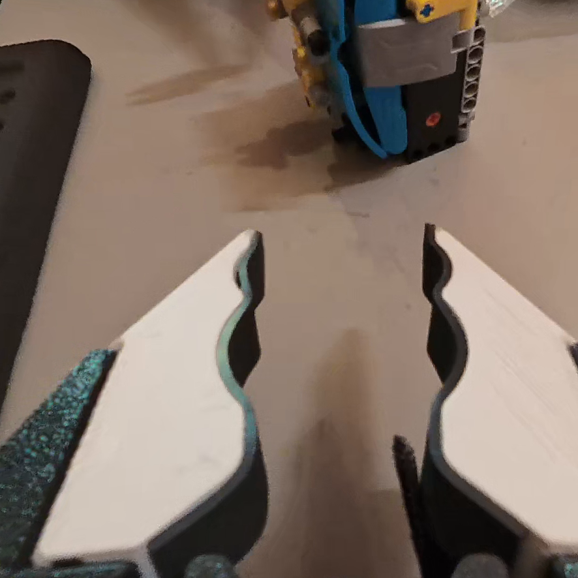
Question: How do the spot at [477, 541] and the spot at [441, 89] compare, which is closer to the camera?
Answer: The spot at [477, 541] and the spot at [441, 89] differ in depth, and the closer of them is the spot at [477, 541].

Question: Which is farther out, the spot at [111, 416] or the spot at [478, 179]?
Answer: Of the pair the spot at [111, 416] and the spot at [478, 179], the one farther out is the spot at [478, 179].

Question: The spot at [365, 520] and the spot at [155, 28]: which is further from the camera?
Answer: When the spot at [365, 520] and the spot at [155, 28] are compared by camera distance, the farther is the spot at [155, 28].

Question: Distance of the spot at [365, 520] relative to the spot at [111, 416]?
Answer: Taking depth into account, the spot at [111, 416] and the spot at [365, 520] are 11 centimeters apart.

Question: Measure how far the spot at [155, 28] and the spot at [478, 179] are from each other.
Answer: From the spot at [155, 28] to the spot at [478, 179] it is 21 centimeters.

Question: What distance separates the spot at [381, 163] from the spot at [477, 541]?
Answer: Going straight from the spot at [381, 163] to the spot at [477, 541] covers 19 centimeters.

